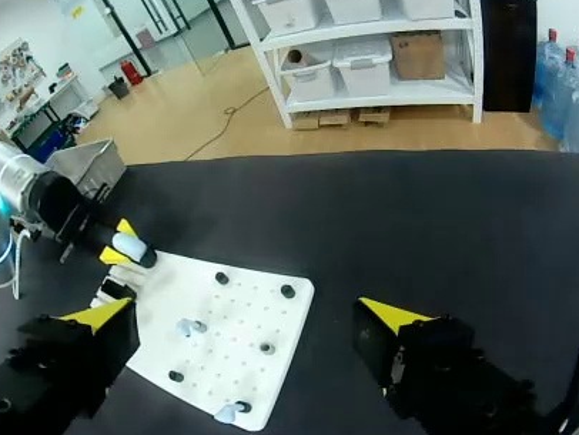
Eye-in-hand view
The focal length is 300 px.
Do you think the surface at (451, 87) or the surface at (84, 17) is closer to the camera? The surface at (451, 87)
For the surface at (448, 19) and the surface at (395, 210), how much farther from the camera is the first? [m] 0.66 m
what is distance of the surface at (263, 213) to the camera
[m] 0.38 m
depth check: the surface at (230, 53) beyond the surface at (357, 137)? Yes
